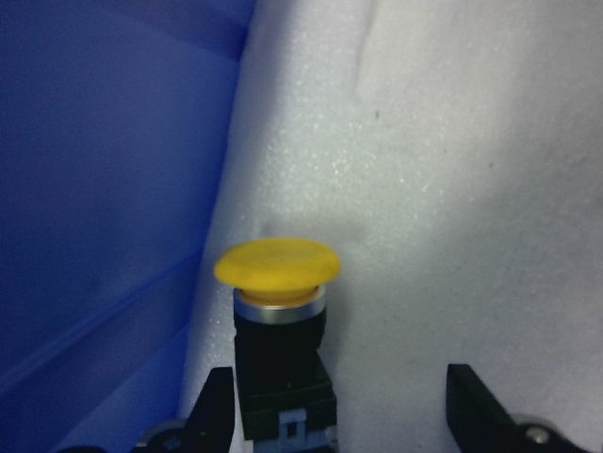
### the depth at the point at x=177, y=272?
around 154 mm

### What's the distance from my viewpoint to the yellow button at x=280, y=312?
around 130 mm

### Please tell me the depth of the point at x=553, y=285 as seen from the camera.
around 147 mm

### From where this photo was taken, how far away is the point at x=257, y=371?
around 135 mm

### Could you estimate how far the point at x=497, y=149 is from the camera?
around 141 mm

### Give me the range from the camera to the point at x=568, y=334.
around 150 mm

